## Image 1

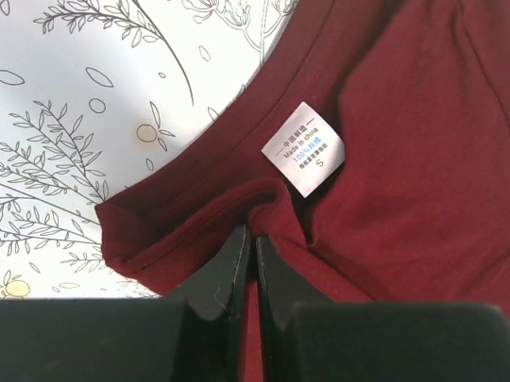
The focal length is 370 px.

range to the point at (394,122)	200 mm
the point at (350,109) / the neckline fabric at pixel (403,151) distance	47 mm
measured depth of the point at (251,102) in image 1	167 mm
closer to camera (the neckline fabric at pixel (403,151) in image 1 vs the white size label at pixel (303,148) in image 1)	the white size label
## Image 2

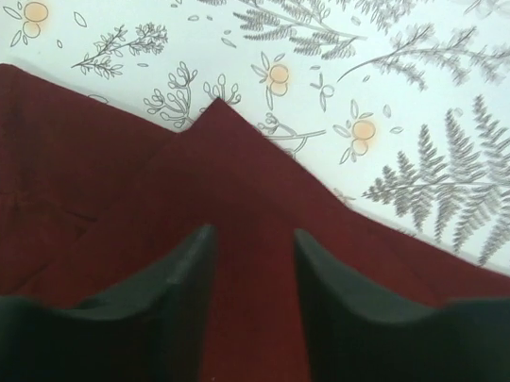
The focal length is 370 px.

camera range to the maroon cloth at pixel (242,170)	203 mm
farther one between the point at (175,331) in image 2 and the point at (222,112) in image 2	the point at (222,112) in image 2
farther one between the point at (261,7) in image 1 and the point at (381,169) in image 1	the point at (381,169) in image 1
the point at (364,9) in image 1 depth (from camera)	167 mm
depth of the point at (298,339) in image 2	207 mm
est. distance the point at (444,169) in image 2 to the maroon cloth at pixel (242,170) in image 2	117 mm
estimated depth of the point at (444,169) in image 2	214 mm
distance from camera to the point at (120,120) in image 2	200 mm
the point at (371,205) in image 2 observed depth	212 mm
